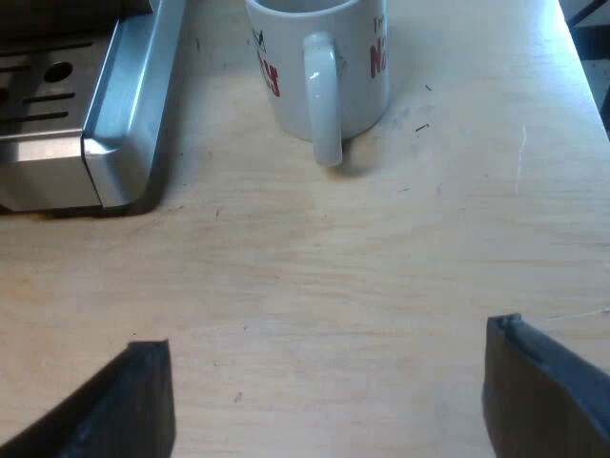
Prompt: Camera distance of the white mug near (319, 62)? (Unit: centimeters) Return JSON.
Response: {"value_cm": 29.9}

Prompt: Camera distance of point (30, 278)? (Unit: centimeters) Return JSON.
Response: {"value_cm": 34.7}

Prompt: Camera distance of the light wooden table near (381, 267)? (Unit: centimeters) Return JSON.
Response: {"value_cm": 32.0}

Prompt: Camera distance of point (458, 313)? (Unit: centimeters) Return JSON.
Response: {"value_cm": 29.9}

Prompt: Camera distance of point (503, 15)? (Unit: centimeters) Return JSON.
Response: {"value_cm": 42.5}

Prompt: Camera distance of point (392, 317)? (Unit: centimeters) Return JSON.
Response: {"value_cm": 30.3}

